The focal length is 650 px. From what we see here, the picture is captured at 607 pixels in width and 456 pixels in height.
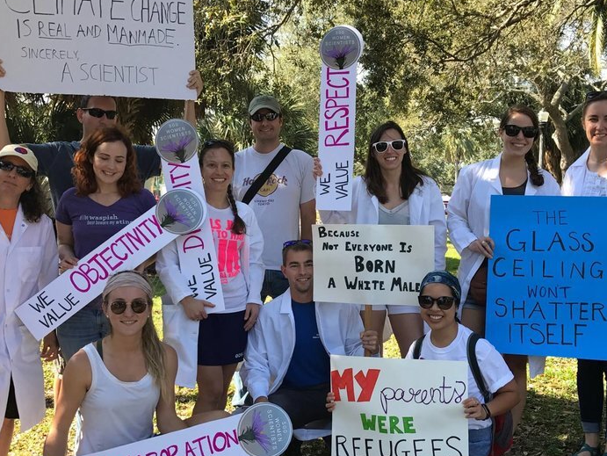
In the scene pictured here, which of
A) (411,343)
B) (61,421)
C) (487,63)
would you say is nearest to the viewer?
(61,421)

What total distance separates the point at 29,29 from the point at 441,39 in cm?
920

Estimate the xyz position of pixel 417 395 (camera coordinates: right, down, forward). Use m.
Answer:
(0.61, 0.90, 3.44)

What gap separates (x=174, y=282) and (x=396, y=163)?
1535 mm

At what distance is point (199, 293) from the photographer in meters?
3.84

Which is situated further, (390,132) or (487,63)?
(487,63)

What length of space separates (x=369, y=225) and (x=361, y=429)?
3.92 feet

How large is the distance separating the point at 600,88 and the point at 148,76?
2466cm

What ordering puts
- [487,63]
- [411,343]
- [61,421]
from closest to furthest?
[61,421] → [411,343] → [487,63]

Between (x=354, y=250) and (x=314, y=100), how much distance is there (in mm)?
26010

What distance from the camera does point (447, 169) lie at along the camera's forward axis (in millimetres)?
71803

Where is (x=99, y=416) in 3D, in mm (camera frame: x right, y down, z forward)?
(-1023, 951, 3282)

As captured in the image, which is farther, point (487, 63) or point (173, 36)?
point (487, 63)

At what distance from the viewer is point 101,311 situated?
385 centimetres

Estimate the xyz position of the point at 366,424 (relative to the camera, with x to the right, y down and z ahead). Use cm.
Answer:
(35, 109, 355)

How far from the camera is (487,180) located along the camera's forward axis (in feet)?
13.6

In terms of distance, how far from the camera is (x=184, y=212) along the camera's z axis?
3738 millimetres

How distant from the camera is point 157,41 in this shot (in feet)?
13.9

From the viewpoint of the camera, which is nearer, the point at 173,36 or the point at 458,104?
the point at 173,36

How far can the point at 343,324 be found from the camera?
4.12 meters

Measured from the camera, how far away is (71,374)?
3171 mm

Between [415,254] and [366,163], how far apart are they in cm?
77

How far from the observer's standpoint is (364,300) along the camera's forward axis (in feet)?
12.9
